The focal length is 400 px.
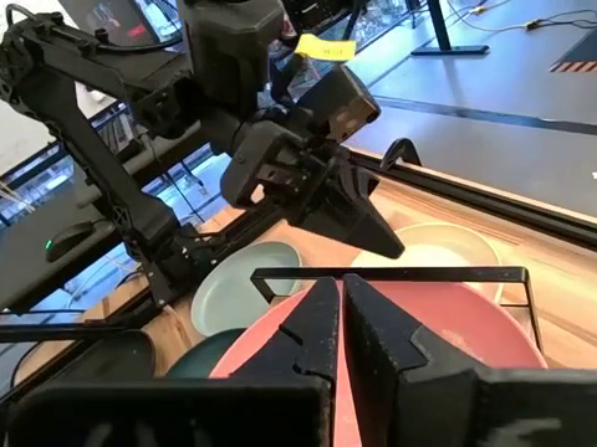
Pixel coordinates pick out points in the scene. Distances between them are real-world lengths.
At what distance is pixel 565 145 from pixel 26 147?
3.21 meters

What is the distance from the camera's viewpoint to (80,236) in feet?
3.04

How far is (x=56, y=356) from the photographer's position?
26.71 inches

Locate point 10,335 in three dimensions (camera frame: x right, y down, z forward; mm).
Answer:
(-422, 165, 589)

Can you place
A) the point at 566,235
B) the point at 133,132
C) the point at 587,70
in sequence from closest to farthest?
the point at 566,235 < the point at 133,132 < the point at 587,70

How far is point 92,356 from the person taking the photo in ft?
2.10

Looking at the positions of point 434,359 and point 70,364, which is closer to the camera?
point 434,359

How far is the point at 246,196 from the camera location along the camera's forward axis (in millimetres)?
252

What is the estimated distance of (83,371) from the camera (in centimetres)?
62.3

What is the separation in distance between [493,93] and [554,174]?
0.97 metres

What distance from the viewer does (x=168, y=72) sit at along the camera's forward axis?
347 mm

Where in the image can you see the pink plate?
(454,325)

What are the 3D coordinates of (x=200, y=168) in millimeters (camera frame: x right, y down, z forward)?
(-892, -508, 3710)

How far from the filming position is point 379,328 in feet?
0.24

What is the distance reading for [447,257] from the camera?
49.3cm

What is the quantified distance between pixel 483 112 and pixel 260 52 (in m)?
2.50

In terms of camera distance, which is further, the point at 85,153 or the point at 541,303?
the point at 85,153

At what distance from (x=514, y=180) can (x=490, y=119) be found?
632 mm
